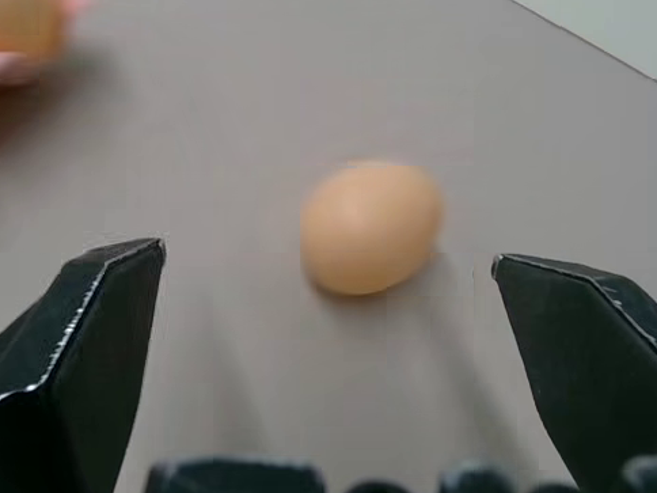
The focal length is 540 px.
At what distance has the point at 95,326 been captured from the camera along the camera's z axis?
6.5cm

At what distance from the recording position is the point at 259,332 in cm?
15.0

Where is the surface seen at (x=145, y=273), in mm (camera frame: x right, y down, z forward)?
(-30, 4, 88)

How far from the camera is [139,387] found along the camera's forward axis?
0.09 m

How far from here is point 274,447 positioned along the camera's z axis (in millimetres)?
134

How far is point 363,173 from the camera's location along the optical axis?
15.3cm

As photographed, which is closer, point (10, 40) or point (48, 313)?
point (48, 313)

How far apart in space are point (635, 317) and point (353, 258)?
0.08m

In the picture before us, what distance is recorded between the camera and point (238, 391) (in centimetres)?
13.9

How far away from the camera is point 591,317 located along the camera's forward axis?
76 millimetres

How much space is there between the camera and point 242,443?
0.13 m

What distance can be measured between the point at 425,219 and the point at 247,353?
64 millimetres

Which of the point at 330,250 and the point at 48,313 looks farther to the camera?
the point at 330,250

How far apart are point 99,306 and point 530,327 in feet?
0.23

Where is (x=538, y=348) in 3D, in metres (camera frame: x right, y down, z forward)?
(0.035, 0.017, 0.091)

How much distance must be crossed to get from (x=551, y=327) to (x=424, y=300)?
81mm

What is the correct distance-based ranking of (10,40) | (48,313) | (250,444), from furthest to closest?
1. (10,40)
2. (250,444)
3. (48,313)

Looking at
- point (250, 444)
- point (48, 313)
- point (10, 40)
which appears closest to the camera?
point (48, 313)

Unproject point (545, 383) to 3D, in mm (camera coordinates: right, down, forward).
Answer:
(35, 22, 89)

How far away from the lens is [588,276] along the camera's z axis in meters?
0.08

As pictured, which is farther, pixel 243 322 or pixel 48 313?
pixel 243 322

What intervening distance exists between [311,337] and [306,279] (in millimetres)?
19

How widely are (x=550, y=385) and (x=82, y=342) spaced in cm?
7.0
